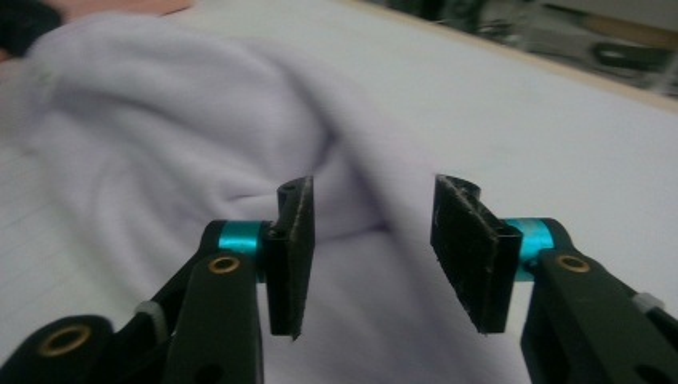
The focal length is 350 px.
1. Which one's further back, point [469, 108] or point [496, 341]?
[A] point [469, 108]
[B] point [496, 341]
A
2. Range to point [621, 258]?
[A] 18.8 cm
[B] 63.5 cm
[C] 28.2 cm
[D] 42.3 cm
A
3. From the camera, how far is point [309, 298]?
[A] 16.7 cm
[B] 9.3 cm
A
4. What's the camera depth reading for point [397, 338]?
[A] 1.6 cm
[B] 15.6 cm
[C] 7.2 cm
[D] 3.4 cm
B
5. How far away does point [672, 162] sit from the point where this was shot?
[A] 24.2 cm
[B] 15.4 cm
A
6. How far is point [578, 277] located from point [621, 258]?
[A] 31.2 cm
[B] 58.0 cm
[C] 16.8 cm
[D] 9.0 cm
C
